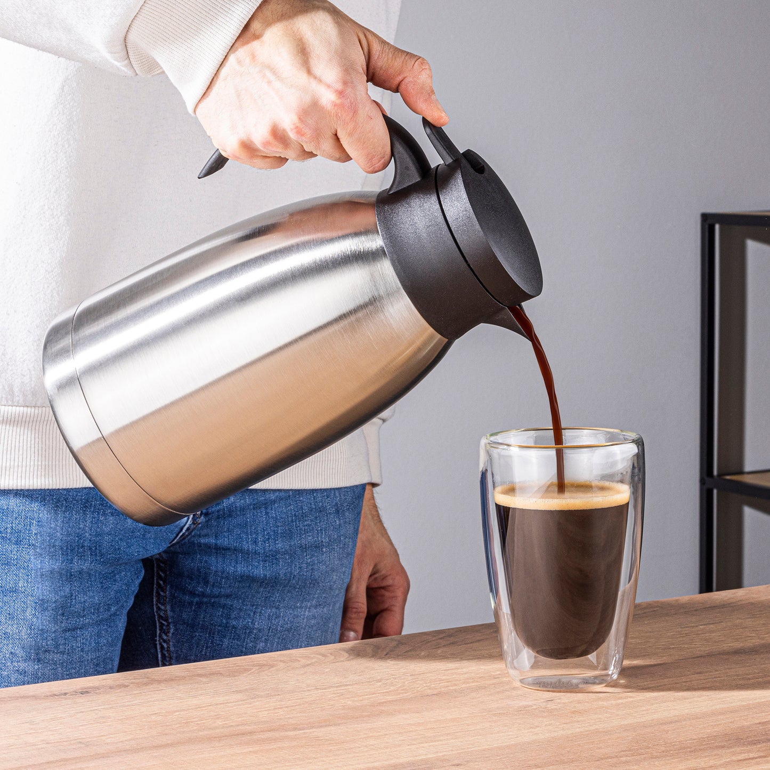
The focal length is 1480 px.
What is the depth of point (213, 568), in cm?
102.6
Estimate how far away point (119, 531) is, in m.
0.978
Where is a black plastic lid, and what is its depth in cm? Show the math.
Position in the image: (486, 223)
Opposite edges: (423, 119), (526, 299)
Size in the image = √((526 - 423)² + (299 - 119)²) = 207 px
True size ≈ 9.9 cm
Depth = focal length × true size / size in the image = 1480 × 9.9 / 207 = 70.8 cm
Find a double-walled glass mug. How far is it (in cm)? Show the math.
Position in the image: (562, 550)
Opposite edges: (562, 689), (564, 430)
Size in the image = √((564 - 562)² + (689 - 430)²) = 259 px
True size ≈ 13.4 cm
Depth = focal length × true size / size in the image = 1480 × 13.4 / 259 = 76.6 cm
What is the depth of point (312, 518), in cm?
105.9
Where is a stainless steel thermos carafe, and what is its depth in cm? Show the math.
Position in the image: (282, 330)
Opposite edges: (70, 446), (513, 207)
Size in the image = √((513 - 70)² + (446 - 207)²) = 503 px
True size ≈ 26.0 cm
Depth = focal length × true size / size in the image = 1480 × 26.0 / 503 = 76.5 cm
